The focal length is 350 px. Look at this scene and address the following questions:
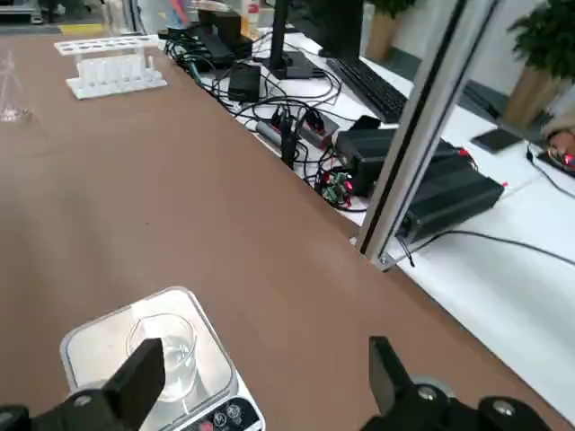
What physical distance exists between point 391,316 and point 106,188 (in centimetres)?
50.5

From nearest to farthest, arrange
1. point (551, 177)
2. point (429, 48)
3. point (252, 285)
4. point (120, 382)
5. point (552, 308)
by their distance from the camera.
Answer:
point (120, 382), point (429, 48), point (252, 285), point (552, 308), point (551, 177)

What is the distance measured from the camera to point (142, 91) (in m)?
0.876

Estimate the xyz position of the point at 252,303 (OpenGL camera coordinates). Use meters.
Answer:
(-0.048, -0.117, -0.466)

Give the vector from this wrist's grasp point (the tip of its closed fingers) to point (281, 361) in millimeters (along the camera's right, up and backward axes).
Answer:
(0, -118, -258)

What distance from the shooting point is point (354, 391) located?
0.399 m

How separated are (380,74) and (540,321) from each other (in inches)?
37.04

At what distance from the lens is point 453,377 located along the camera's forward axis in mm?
426

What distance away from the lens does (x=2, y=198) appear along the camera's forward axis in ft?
1.794

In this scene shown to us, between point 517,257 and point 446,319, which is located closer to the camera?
point 446,319

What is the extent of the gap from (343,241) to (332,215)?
0.197 ft

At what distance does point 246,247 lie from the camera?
537 mm

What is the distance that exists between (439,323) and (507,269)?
201 mm

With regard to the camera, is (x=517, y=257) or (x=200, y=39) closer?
(x=517, y=257)

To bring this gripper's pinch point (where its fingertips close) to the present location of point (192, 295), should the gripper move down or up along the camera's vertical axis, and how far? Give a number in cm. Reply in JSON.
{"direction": "down", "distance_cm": 4.1}

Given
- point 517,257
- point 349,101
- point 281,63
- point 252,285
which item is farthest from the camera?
point 281,63

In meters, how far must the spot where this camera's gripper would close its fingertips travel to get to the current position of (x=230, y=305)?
0.318

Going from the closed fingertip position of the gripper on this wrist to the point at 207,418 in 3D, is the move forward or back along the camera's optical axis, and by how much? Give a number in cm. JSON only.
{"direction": "forward", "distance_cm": 18.4}

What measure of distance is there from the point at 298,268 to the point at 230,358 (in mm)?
174

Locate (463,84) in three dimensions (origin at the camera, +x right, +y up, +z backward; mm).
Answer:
(183, 139, -363)

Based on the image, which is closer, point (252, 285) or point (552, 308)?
point (252, 285)

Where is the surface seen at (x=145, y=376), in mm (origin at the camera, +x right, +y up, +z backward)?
(-50, -56, -120)

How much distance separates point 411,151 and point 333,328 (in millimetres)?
244

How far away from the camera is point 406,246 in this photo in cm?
59.3

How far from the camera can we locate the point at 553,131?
0.983 meters

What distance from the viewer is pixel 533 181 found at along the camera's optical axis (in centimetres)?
81.1

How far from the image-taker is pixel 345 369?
41.7 centimetres
